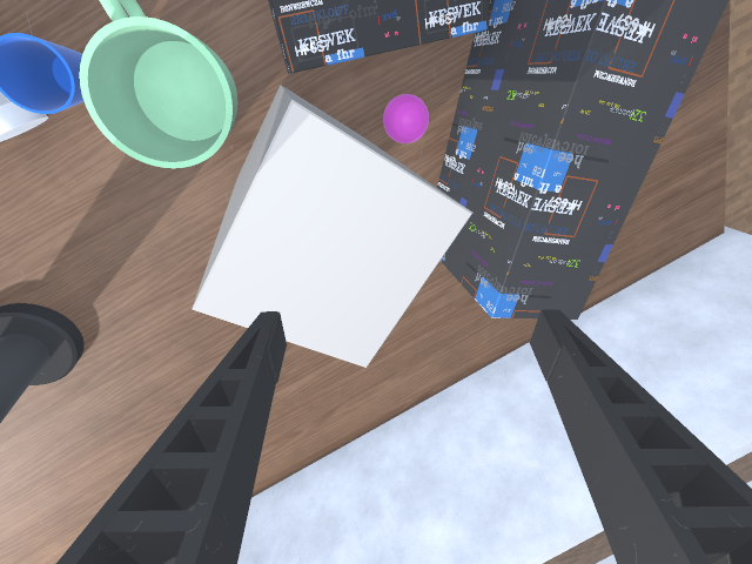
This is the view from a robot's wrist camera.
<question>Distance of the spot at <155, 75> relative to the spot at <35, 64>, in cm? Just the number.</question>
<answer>8</answer>
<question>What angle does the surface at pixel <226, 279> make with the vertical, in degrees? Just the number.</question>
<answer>90</answer>
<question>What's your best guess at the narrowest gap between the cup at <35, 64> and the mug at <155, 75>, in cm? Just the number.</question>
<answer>1</answer>
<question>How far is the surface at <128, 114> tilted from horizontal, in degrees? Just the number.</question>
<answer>88</answer>
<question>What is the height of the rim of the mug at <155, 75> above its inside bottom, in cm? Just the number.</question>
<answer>8</answer>
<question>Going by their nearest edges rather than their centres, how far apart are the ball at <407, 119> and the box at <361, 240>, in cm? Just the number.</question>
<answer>2</answer>
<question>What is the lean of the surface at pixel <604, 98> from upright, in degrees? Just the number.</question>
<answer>90</answer>
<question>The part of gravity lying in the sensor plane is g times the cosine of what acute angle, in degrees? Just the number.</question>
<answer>59</answer>
